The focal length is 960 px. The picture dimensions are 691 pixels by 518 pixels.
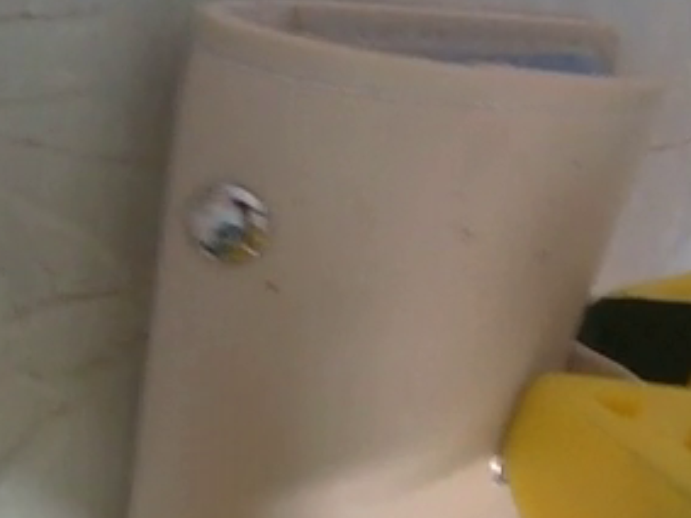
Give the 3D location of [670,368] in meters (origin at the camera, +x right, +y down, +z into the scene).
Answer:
(0.048, 0.016, 0.137)

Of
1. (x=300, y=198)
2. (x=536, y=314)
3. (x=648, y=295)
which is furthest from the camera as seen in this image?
(x=648, y=295)

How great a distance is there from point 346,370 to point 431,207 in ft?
0.060

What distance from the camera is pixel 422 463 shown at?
0.109 m

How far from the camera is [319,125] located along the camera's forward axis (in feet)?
0.270

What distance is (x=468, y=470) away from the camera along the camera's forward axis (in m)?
0.118

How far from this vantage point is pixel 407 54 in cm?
10.5

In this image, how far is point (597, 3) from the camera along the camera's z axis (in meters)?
0.125

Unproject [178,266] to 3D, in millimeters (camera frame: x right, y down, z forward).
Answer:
(-15, 1, 91)

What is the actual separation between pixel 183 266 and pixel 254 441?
19 mm

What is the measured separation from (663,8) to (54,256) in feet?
0.310

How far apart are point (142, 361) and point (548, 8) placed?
0.065 metres

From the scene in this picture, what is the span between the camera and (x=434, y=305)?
9.8 cm

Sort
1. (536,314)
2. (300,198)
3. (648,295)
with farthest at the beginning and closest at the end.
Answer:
(648,295) → (536,314) → (300,198)

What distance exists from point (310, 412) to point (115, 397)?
2.0 centimetres

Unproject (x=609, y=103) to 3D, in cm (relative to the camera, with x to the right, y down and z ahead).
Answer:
(2.9, -1.7, 10.4)

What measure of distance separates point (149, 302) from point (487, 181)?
0.035m

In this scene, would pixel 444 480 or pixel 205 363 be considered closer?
pixel 205 363

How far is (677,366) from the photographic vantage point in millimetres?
137

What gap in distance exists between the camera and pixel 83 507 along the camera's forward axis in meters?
0.102

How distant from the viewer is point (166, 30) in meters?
0.085

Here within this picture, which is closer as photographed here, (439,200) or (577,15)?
(439,200)

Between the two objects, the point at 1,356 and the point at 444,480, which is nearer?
the point at 1,356
